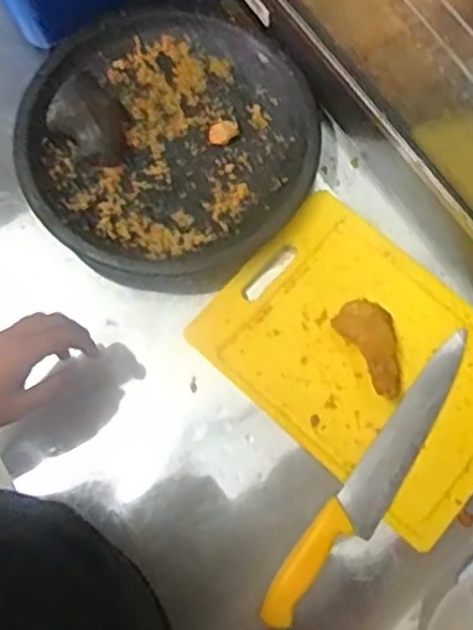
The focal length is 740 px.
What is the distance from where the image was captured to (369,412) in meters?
0.791

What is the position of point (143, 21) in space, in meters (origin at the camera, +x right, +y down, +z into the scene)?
(-0.116, -0.363, 0.890)

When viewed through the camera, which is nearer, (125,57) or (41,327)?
(41,327)

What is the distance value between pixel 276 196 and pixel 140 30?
10.85 inches

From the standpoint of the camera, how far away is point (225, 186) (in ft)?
2.808

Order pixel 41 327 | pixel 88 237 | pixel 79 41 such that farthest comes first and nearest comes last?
pixel 79 41
pixel 88 237
pixel 41 327

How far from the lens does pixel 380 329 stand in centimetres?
81.0

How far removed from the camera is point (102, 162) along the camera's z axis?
2.806 ft

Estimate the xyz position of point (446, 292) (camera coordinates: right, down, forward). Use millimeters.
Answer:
(239, -25, 827)

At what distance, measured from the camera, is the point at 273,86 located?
2.872 feet

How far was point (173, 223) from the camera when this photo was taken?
844 millimetres

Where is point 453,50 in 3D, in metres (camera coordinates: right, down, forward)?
(0.230, -0.279, 0.746)

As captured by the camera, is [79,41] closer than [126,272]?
No

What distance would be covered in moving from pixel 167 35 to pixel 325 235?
31.7cm

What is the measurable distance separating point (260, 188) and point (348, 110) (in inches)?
5.62

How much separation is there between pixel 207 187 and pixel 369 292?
0.738 ft

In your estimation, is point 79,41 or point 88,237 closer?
point 88,237

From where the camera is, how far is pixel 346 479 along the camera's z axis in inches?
31.26

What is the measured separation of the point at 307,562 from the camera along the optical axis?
0.758m

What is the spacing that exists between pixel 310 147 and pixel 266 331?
221mm

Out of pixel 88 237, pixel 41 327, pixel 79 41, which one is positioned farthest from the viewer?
pixel 79 41

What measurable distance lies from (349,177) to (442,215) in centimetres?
11.9

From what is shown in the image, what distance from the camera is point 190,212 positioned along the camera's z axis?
2.786ft
